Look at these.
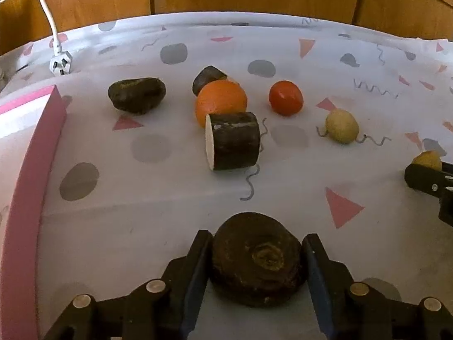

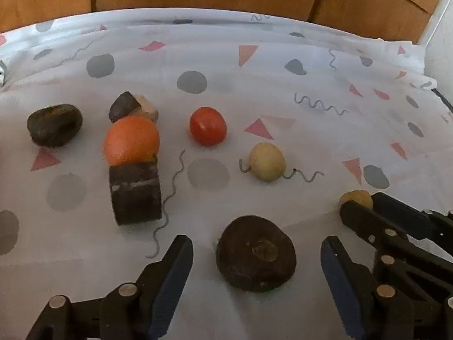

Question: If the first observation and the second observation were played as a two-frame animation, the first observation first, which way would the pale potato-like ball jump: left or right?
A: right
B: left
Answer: B: left

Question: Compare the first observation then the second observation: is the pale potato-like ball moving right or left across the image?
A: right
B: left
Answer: B: left

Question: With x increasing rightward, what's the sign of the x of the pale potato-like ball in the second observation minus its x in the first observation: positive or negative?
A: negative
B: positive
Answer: A: negative

